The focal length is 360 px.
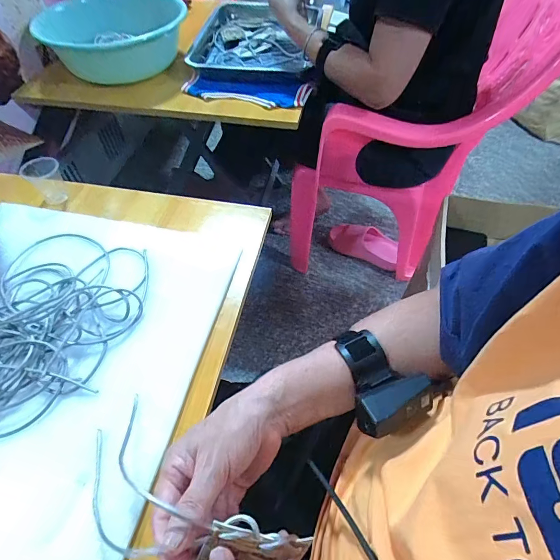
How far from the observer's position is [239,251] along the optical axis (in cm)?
50.9

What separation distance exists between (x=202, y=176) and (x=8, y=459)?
1.082 m

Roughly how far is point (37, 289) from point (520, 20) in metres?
0.963

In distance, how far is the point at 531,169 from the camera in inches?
45.11

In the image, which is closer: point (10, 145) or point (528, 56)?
point (528, 56)

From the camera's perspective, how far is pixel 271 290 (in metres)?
1.037

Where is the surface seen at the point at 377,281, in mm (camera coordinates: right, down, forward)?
(273, 4, 1021)

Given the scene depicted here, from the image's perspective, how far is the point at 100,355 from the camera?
402mm

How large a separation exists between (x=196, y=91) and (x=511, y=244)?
2.219ft

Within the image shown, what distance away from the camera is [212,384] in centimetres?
41.6

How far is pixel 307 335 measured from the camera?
95.4 centimetres

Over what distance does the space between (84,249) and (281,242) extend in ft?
2.203

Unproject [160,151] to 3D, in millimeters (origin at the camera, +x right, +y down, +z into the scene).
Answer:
(-400, -429, 1216)

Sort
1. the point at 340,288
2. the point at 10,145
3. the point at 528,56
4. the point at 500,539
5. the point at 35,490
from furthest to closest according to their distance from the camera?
the point at 340,288 → the point at 10,145 → the point at 528,56 → the point at 35,490 → the point at 500,539

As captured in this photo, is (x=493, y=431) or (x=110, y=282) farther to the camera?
(x=110, y=282)

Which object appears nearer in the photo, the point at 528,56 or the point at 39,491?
the point at 39,491

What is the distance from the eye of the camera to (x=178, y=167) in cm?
126.3

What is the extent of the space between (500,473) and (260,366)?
743 millimetres

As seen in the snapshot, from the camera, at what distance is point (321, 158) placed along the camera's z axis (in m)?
0.766

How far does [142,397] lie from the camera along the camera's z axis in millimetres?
390

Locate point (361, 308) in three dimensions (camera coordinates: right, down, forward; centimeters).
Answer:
(22.0, 7.8, 98.5)

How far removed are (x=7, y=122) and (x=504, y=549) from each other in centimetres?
101.7

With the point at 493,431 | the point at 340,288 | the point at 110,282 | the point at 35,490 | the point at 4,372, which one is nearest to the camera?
the point at 493,431
